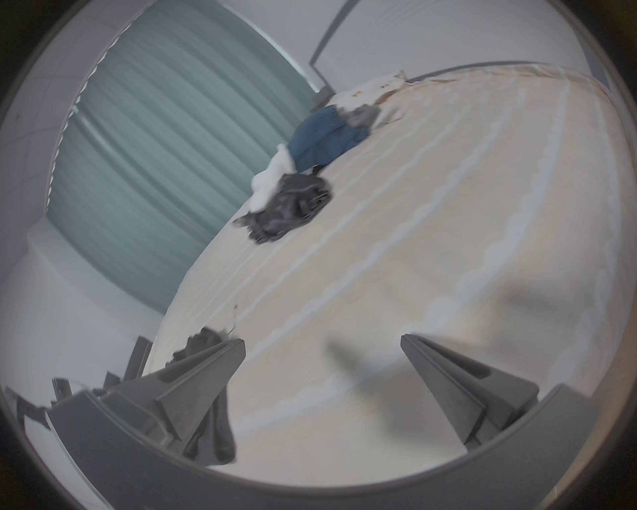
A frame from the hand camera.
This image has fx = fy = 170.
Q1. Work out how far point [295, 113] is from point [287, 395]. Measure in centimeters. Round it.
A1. 177

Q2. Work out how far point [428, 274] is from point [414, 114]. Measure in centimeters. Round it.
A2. 39

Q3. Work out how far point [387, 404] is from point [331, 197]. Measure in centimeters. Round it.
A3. 28

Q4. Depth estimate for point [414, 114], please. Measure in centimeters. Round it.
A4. 28

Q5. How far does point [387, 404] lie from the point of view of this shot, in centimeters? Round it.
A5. 8

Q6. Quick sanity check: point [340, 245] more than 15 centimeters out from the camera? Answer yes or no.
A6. yes

